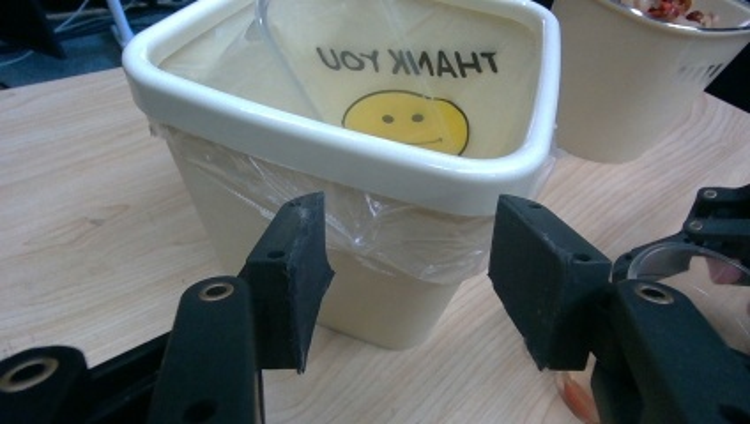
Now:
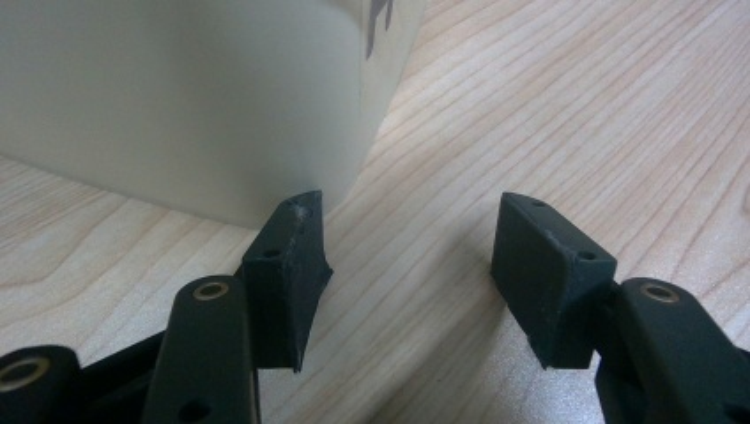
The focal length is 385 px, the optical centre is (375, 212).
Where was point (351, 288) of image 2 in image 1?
[432, 381]
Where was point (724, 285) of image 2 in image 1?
hidden
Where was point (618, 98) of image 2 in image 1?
hidden
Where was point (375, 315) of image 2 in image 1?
[445, 396]
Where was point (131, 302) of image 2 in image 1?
[325, 379]
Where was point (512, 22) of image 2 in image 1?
hidden
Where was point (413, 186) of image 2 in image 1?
[460, 329]
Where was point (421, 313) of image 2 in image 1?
[467, 397]
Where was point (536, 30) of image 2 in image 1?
hidden
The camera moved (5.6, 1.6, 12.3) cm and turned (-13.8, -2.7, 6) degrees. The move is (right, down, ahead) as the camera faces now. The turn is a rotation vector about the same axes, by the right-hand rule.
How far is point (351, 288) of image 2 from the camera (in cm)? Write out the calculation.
Same point in image 1: (432, 381)
Lens distortion: small
Without the rotation = (432, 381) rotated by (13.8, 2.7, -6) degrees = (458, 273)
Parallax in x = 458 - 351 = 107 px
Pixels from centre = 458 - 375 = 83 px
Depth = (focal length * move right - pixels from centre * move ahead) / parallax = (385 * 5.6 - 83 * 12.3) / 107 = (2156 - 1020.9) / 107 = 1135.1 / 107 = 10.6 cm
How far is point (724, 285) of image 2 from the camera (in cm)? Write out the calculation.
Same point in image 1: hidden, so can't triangulate
Estimated depth ≈ 10.6 cm
